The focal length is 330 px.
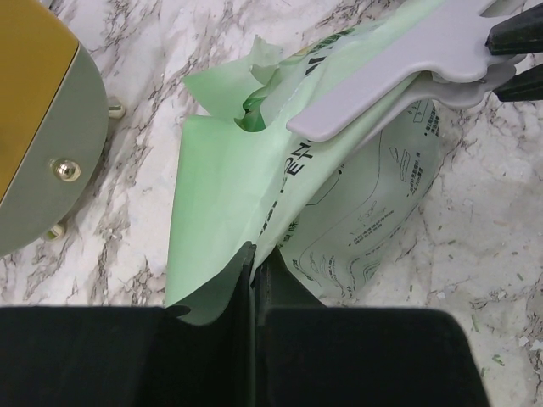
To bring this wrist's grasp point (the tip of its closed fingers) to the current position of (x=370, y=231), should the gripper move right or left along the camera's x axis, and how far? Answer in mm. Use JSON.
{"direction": "right", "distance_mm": 64}

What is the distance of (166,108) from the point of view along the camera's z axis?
36.8 cm

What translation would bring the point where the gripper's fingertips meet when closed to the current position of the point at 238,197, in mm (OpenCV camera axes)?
(-9, -23, 2)

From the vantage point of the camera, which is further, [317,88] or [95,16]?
[95,16]

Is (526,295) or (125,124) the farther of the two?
(125,124)

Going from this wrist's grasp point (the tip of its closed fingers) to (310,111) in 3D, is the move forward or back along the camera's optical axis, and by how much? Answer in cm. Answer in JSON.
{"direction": "back", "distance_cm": 2.2}

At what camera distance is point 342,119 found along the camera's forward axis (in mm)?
121

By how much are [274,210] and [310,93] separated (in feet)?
0.200

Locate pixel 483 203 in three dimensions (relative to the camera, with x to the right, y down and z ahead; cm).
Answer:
(17.9, -0.4, 28.2)

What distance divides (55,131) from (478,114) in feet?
1.244

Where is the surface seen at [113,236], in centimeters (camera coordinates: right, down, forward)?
(-17.7, 3.1, 36.3)

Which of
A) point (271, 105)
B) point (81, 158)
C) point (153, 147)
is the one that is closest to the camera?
point (271, 105)

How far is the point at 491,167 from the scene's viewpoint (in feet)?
0.933

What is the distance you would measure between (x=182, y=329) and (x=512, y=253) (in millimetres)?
313

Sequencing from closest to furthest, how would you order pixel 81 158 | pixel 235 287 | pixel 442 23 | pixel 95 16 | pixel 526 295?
pixel 235 287, pixel 442 23, pixel 526 295, pixel 81 158, pixel 95 16

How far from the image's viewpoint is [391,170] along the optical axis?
0.618 feet

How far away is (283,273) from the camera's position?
0.340 ft

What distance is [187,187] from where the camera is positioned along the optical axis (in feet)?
0.574

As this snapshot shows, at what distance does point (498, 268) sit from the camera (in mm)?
273

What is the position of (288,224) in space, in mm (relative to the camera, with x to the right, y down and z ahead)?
(5, 6, 122)

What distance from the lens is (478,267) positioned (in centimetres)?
27.7

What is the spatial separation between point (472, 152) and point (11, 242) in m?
0.426

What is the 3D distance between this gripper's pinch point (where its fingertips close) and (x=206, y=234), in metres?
0.029

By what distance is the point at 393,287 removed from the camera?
0.290 m

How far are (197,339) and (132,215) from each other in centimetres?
34.8

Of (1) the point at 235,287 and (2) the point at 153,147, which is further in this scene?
(2) the point at 153,147

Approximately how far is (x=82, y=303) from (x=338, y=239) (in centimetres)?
31.5
